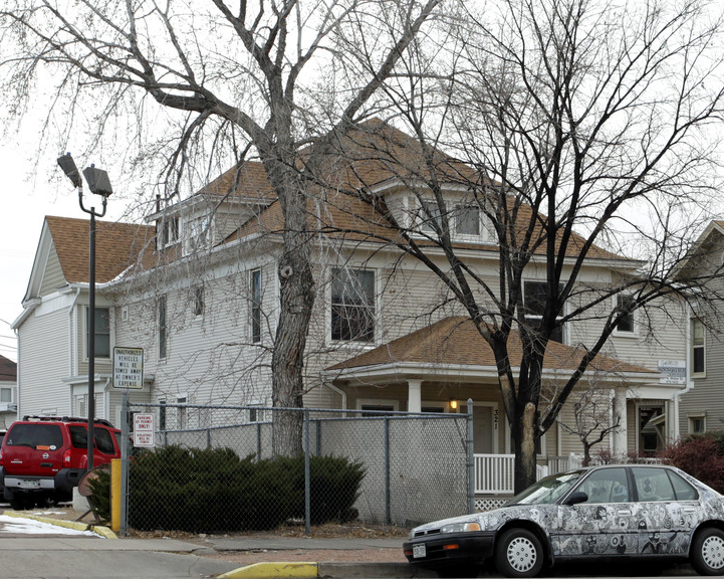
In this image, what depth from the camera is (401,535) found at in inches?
717

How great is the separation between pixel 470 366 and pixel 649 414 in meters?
17.6

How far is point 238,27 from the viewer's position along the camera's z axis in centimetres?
2100

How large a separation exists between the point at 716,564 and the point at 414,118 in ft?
29.3

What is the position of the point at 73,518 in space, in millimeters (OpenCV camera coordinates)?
(-4882, 3869, 19270)

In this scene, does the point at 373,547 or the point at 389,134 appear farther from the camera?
the point at 389,134

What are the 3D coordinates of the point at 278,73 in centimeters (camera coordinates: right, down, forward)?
(-153, -396, 2110)

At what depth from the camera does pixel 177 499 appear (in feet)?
54.7

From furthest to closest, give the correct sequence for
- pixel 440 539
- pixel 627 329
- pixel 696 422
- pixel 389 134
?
pixel 696 422 > pixel 627 329 > pixel 389 134 > pixel 440 539

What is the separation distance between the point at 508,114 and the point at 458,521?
7.64 metres

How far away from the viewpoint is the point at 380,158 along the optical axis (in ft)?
61.9

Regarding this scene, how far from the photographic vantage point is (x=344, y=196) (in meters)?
20.6

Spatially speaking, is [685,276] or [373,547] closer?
[373,547]

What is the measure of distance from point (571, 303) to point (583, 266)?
3.25 feet

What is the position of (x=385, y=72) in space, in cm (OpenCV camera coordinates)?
(40, -373, 1982)

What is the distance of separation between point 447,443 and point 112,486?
5234 mm

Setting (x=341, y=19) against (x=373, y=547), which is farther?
(x=341, y=19)

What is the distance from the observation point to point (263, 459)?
58.3 ft

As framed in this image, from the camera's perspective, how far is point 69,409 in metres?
36.4

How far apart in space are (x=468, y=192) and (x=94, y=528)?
26.8 feet

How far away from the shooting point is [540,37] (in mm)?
19077

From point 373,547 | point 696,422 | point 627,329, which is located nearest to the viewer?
point 373,547

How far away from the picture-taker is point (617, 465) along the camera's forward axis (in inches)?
562
